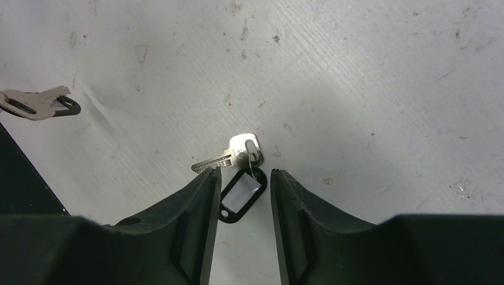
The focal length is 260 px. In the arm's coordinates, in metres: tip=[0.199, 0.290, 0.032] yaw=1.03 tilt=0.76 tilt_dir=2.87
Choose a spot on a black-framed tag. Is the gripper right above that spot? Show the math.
Black-framed tag: at (243, 190)
Where the gripper would land: (254, 164)
Offset right in the image ~ -0.007 m
Offset up in the image ~ -0.019 m
Image right, in the arm's axes = (cos(yaw), sin(yaw)) = (cos(1.03), sin(1.03)) = (0.515, 0.857)
Image up, in the arm's axes = (-sin(yaw), cos(yaw)) = (-0.857, 0.515)
Move = offset right * image right + offset up * image up = -0.007 * (0.515, 0.857) + (-0.019) * (-0.857, 0.515) = (0.013, -0.016) m
Goal = tip + move = (0.199, 0.290) + (0.013, -0.016) = (0.212, 0.274) m
Distance to move = sqrt(0.013**2 + (-0.016)**2) = 0.021 m
Lined up (within 0.02 m)? 0.021 >= 0.02, so no
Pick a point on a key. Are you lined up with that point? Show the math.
Key: at (242, 155)
Where the gripper would land: (254, 164)
Offset right in the image ~ -0.008 m
Offset up in the image ~ 0.005 m
Image right, in the arm's axes = (cos(yaw), sin(yaw)) = (cos(1.03), sin(1.03)) = (0.515, 0.857)
Image up, in the arm's axes = (-sin(yaw), cos(yaw)) = (-0.857, 0.515)
Move = offset right * image right + offset up * image up = -0.008 * (0.515, 0.857) + 0.005 * (-0.857, 0.515) = (-0.008, -0.004) m
Goal = tip + move = (0.199, 0.290) + (-0.008, -0.004) = (0.191, 0.286) m
Distance to move = sqrt((-0.008)**2 + (-0.004)**2) = 0.009 m
Lined up (within 0.02 m)? 0.009 < 0.02, so yes
